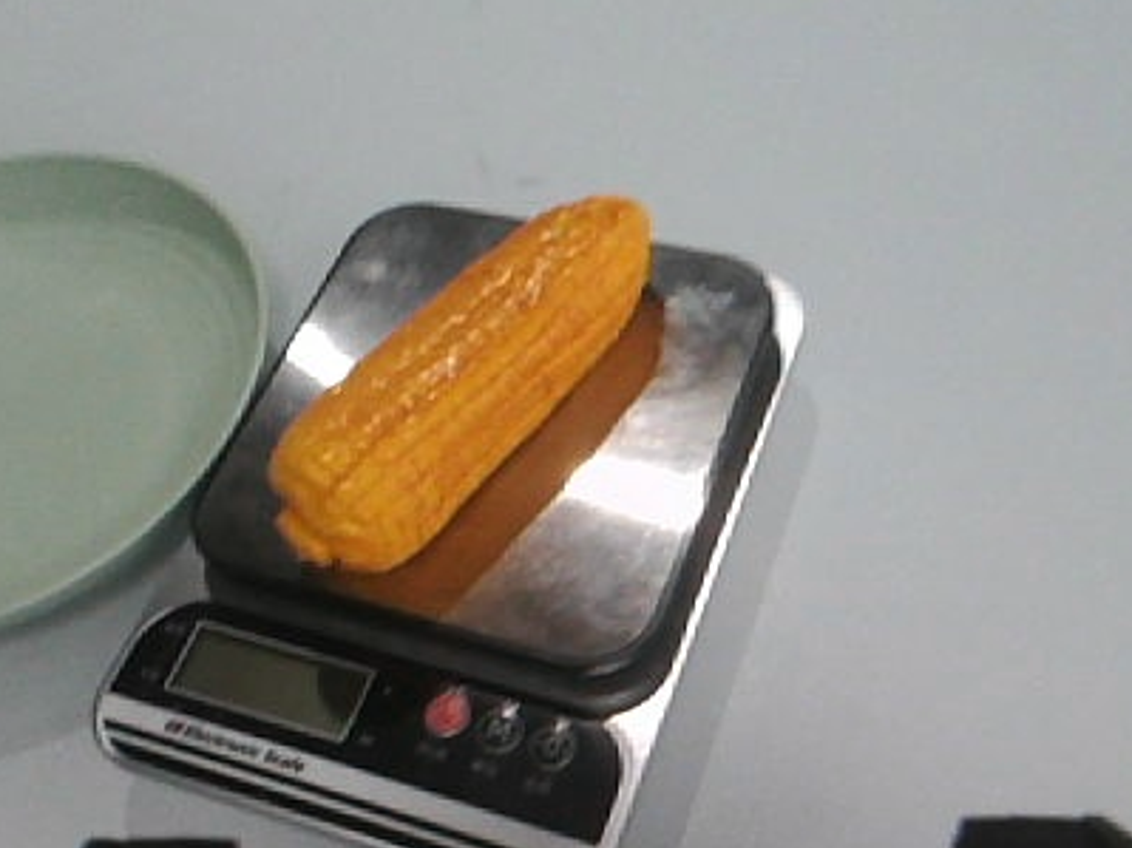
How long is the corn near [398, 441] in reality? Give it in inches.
It's about 5.1 in long.
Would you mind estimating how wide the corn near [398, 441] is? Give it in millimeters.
About 42 mm, judging by the image.
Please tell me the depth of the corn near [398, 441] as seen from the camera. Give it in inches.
Looks like 13.3 in.
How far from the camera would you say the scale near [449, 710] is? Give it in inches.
I'd say 13.9 in.
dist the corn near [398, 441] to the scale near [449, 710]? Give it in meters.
About 0.070 m, straight-line.
